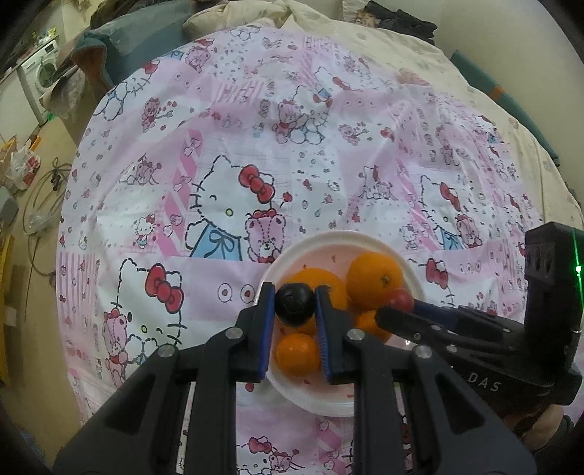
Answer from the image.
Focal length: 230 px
What is the true 3D distance from the pink patterned cloth located at (254, 164) to the white plate located at (329, 239) in inches? No need to be exact.
=> approximately 5in
Which one is less deep in the scene, the surface at (285, 190) or the dark round fruit located at (294, 305)?
=> the dark round fruit located at (294, 305)
Which is farther from the spot the photo was taken from, the pink patterned cloth located at (254, 164) or the surface at (276, 62)?
=> the surface at (276, 62)
Compare the depth of the surface at (405, 201) and the white plate located at (329, 239). Which is farther?
=> the surface at (405, 201)
How far away does the surface at (344, 242) sit from the point where this was shot in inches? No need to be exact.
=> approximately 10in
What's the as-the-crow-flies distance from the surface at (344, 242) to the dark round fruit located at (294, 305) in inches? No need to be exact.
=> approximately 6in
For the log: distance between the surface at (405, 201) and the surface at (285, 190) in inches? No need to be exact.
=> approximately 7in
